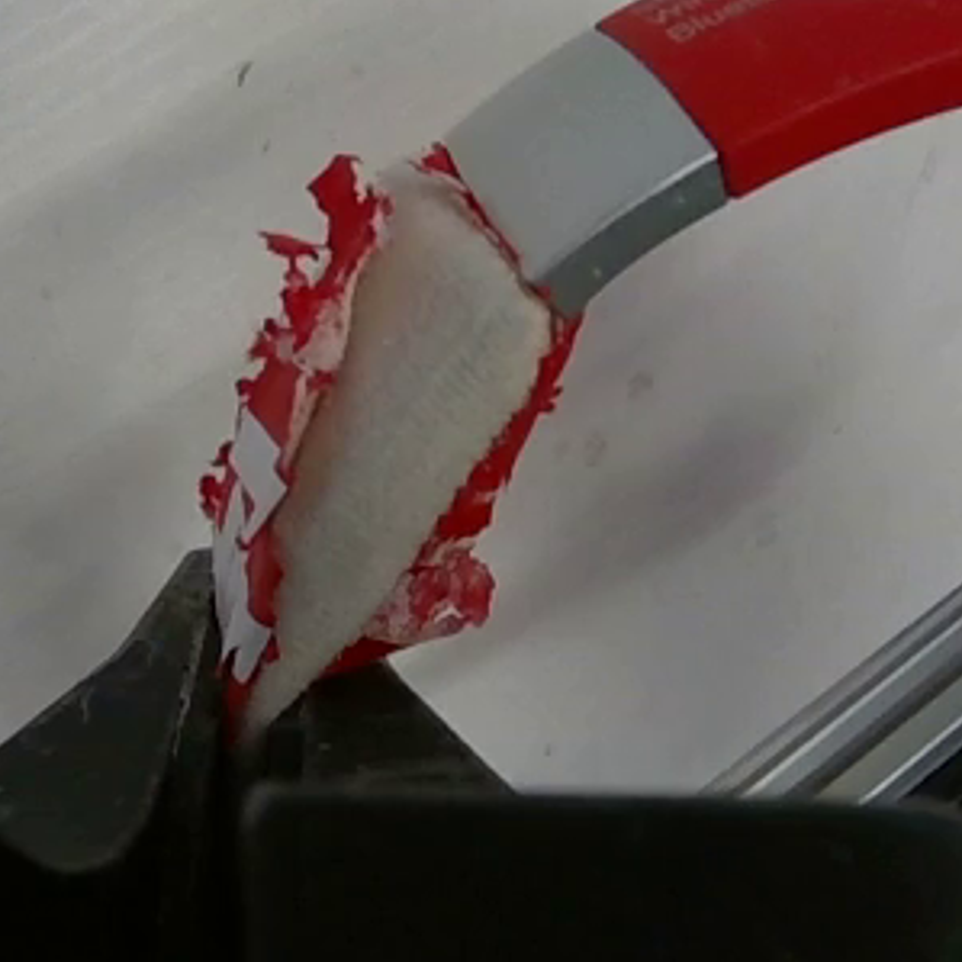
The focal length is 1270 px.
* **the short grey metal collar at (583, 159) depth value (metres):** 0.08
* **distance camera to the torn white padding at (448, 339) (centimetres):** 9
